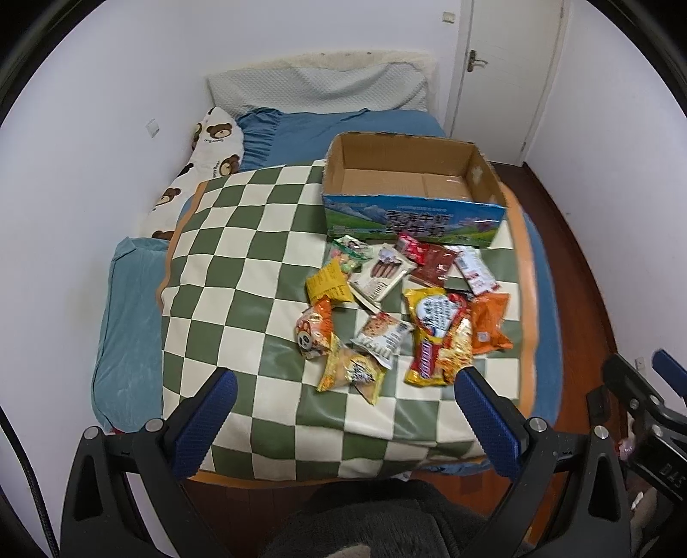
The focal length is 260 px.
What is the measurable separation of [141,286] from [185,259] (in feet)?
1.446

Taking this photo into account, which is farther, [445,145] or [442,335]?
[445,145]

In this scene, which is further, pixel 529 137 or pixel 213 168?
pixel 529 137

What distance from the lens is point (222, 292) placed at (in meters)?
0.452

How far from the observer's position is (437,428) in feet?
1.185

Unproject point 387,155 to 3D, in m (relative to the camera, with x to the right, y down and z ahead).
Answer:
(0.102, -0.317, 0.556)

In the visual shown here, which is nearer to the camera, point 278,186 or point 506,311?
point 506,311

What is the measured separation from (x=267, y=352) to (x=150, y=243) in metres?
0.783

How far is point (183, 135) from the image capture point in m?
1.059

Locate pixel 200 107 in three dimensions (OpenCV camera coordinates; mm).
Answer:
(-883, -1121, 1150)

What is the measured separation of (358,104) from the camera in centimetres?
140.0

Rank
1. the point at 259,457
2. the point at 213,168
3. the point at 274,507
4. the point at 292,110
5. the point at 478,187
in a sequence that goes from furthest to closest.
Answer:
the point at 292,110 → the point at 213,168 → the point at 274,507 → the point at 478,187 → the point at 259,457

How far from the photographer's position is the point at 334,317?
438mm

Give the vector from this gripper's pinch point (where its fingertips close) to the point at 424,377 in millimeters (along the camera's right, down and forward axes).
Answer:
(123, 98, 245)

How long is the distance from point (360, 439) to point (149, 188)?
4.067ft

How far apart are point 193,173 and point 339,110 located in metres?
0.999

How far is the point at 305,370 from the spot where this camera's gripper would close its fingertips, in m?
0.291

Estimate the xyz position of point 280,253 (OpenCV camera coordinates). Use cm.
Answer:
(-12.1, -7.2, 48.7)

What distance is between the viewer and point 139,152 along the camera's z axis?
76.3 centimetres

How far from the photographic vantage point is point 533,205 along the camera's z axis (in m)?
1.611

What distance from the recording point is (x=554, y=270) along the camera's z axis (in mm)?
1310

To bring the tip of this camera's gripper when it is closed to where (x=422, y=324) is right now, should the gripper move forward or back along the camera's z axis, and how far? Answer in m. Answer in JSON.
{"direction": "forward", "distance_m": 0.264}

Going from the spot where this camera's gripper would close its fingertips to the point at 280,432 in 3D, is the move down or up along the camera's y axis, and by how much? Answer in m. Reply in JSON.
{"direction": "down", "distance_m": 0.189}

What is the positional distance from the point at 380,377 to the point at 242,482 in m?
0.333

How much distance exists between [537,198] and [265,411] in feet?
7.683

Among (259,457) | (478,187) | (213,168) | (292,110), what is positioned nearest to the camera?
(259,457)

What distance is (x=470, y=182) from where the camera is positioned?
0.533 m
